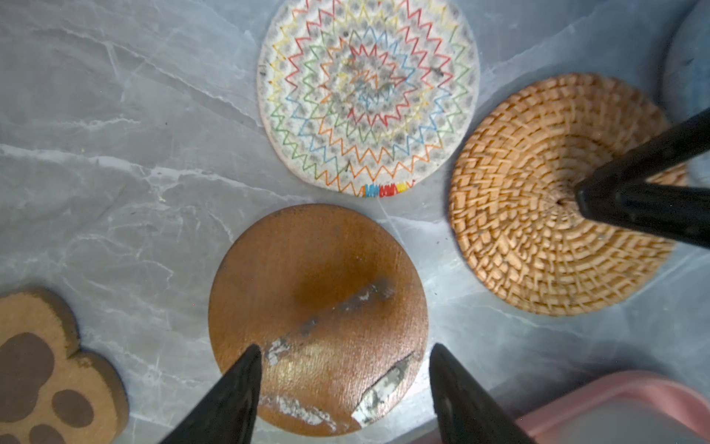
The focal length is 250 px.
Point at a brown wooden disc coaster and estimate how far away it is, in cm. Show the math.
Pixel: (319, 276)
Edges: (245, 231), (394, 406)
Size in pixels = √((394 − 245)² + (406 − 231)²) = 230 px
Actual size ≈ 10.8 cm
Depth = focal length × actual size / size in pixels = 250 × 10.8 / 230 = 11.7 cm
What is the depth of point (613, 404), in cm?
11.3
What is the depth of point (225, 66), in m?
0.13
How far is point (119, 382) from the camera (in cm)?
14.0
